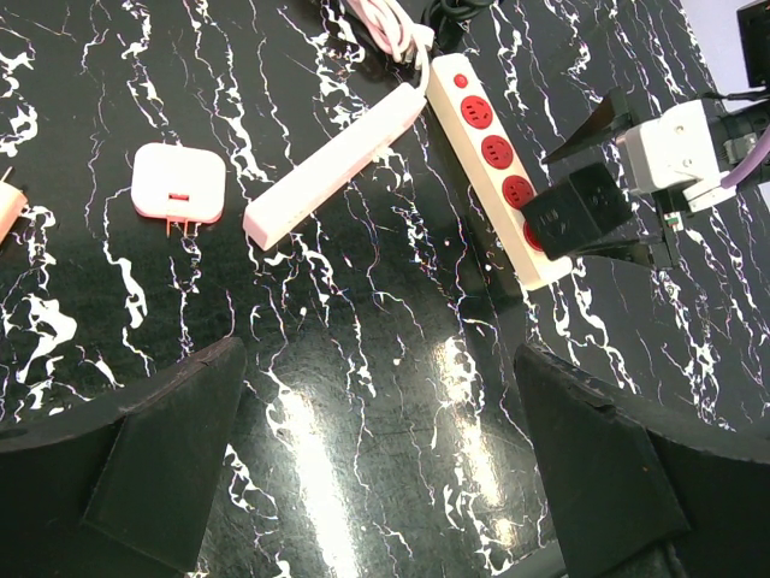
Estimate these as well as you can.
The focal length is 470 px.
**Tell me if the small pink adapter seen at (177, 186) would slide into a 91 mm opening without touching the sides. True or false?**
true

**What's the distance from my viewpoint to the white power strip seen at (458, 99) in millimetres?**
The photo places the white power strip seen at (458, 99) at a depth of 459 mm.

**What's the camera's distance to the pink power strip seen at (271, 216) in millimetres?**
The pink power strip seen at (271, 216) has a depth from the camera of 348 mm.

